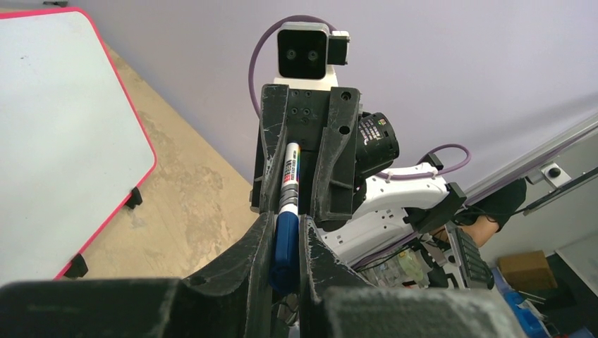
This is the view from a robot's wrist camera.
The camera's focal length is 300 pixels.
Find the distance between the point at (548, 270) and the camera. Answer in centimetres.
The point at (548, 270) sits about 257.5 cm away.
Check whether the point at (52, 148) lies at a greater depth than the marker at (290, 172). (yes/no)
Yes.
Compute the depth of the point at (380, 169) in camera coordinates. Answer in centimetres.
That's 33.9 cm.
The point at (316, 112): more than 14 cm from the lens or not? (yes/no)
Yes.
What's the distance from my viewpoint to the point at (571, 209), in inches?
That's 96.5 in.
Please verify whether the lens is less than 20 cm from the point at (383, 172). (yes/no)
No.
